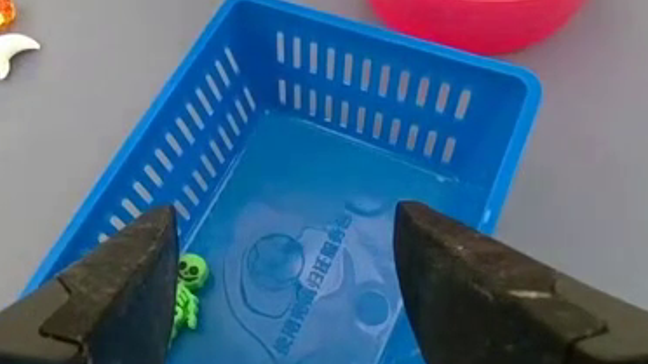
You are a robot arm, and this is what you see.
Q1. How far off is the blue tray seen at (x=286, y=180) from whoever took this picture?
A1. 234 millimeters

Q2. Based on this photo, what's the distance between the surface at (x=403, y=218) and the blue tray seen at (x=286, y=180)?
A2. 132 millimeters

Q3. Is the surface at (x=72, y=303) more in the foreground than the surface at (x=267, y=237)?
A3. yep

Q4. Need depth of the surface at (x=81, y=324) from the camera.
A4. 60 millimeters

Q5. The surface at (x=643, y=2) and the surface at (x=168, y=276): which one is nearer to the camera?
A5. the surface at (x=168, y=276)

